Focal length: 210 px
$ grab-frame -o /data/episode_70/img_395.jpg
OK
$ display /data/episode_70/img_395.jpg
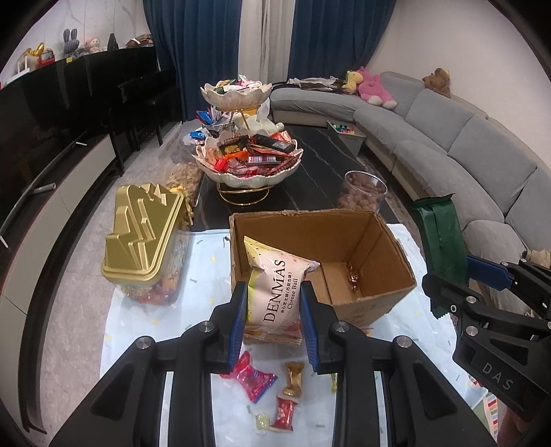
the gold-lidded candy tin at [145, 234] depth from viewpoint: 29.1 centimetres
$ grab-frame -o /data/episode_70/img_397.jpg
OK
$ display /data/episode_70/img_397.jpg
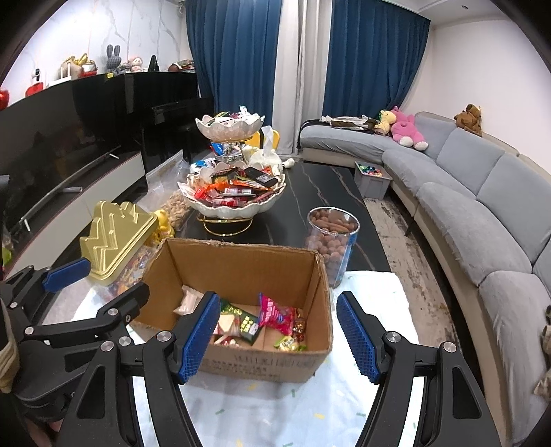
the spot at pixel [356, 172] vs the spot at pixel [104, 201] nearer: the spot at pixel [104, 201]
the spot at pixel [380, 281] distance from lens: 42.7 centimetres
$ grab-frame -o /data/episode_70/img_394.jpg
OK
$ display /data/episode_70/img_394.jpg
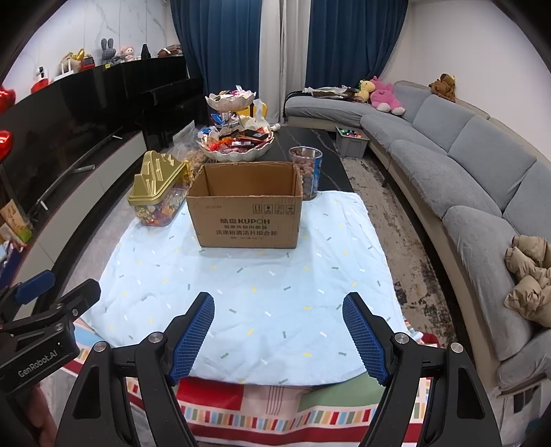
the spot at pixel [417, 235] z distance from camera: 109.7 centimetres
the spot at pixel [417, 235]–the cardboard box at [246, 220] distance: 113.3 centimetres
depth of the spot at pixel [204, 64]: 192.3 centimetres
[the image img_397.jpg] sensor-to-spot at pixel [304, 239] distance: 54.6 centimetres
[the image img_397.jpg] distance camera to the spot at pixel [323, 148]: 170.1 centimetres
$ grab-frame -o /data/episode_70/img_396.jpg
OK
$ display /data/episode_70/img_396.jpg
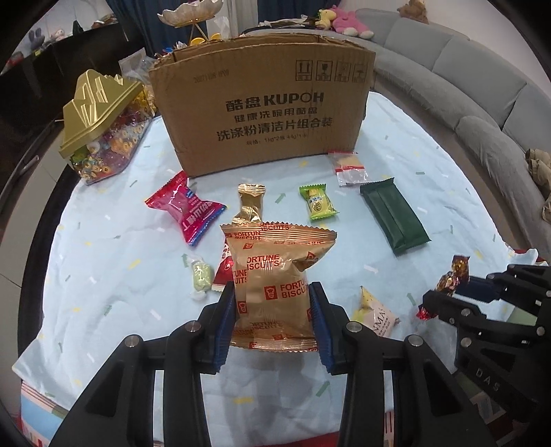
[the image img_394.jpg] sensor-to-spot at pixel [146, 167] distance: 47.6 centimetres
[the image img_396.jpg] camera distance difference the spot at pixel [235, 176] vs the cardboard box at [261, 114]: 5.4 centimetres
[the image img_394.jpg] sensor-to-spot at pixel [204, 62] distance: 190.0 centimetres
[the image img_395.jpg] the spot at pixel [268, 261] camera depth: 11.1 centimetres
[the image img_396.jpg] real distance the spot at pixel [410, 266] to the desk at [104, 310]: 32.8 centimetres
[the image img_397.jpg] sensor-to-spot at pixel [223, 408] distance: 22.7 centimetres
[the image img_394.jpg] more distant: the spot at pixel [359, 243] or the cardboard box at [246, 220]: the spot at pixel [359, 243]
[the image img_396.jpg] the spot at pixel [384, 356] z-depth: 6.1 centimetres
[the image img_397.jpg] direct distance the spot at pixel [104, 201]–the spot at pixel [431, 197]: 129.3 centimetres
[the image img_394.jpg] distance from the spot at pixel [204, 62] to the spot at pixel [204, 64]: 3.6 centimetres
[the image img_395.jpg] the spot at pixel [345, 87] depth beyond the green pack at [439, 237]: 168.2 centimetres
